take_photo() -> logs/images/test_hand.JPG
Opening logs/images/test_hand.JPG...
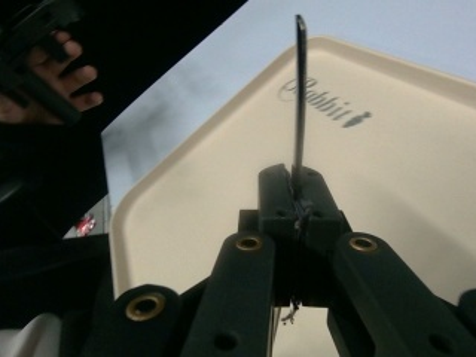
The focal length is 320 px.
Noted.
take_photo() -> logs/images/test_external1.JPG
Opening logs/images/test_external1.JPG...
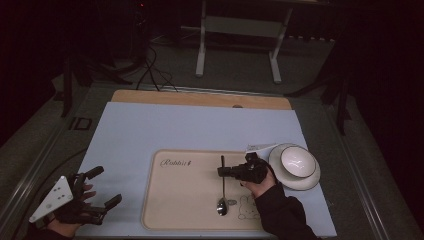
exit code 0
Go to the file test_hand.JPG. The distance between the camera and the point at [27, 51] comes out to 33.8 centimetres.
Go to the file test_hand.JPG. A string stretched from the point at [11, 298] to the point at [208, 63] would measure 34.4 centimetres.
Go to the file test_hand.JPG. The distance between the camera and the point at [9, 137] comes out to 38.8 centimetres.
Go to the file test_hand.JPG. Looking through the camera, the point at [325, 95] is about 25.5 centimetres away.
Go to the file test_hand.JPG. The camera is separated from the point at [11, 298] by 33.3 centimetres.
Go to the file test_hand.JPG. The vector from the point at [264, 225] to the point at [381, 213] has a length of 11.7 centimetres.
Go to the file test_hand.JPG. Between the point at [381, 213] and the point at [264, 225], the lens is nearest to the point at [264, 225].
